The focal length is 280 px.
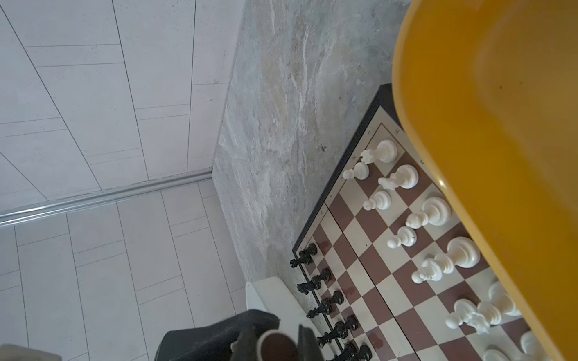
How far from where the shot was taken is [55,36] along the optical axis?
1.351 feet

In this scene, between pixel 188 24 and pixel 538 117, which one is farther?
pixel 188 24

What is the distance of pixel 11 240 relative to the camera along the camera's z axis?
0.726 metres

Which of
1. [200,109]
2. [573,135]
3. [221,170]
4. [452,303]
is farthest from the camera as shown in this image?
[221,170]

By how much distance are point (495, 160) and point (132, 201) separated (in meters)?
0.945

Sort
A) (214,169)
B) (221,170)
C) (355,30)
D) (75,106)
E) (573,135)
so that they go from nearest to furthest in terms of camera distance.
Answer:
(573,135) → (355,30) → (75,106) → (221,170) → (214,169)

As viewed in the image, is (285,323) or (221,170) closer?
(285,323)

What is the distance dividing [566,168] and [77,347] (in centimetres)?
97.3

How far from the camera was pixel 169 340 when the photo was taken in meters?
0.144

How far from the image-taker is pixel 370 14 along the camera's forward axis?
252 millimetres

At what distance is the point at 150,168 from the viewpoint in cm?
82.3

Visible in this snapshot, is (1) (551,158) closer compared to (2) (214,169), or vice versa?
(1) (551,158)

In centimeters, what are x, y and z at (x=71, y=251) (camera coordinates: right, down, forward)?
(-62.7, 19.0, 76.3)

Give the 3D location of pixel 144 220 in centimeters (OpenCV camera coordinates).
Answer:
(-46.4, 11.9, 85.9)

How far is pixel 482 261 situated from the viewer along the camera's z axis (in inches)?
7.59

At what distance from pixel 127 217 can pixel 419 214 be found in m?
0.878

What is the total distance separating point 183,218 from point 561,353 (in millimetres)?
913

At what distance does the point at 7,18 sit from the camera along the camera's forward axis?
0.367 m

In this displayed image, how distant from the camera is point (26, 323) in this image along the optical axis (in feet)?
2.202

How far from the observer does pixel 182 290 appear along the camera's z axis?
817 mm

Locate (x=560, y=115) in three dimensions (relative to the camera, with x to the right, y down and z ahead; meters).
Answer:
(0.147, -0.033, 0.157)

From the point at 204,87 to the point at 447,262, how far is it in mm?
577

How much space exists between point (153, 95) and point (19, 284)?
2.015 feet
